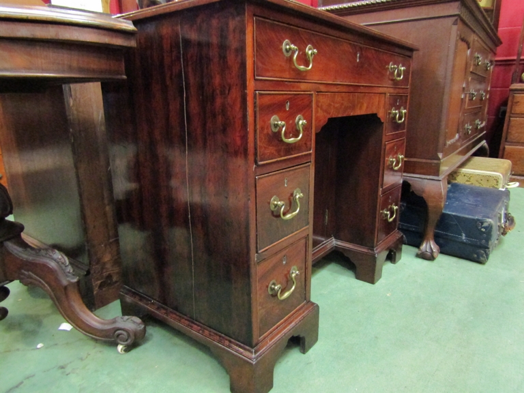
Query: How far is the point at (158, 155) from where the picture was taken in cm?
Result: 127
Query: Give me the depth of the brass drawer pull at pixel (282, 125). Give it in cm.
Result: 113
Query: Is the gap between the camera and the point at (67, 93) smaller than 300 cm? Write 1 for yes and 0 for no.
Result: 1
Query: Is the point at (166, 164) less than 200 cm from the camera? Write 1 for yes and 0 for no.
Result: 1
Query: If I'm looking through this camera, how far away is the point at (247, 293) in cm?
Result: 117
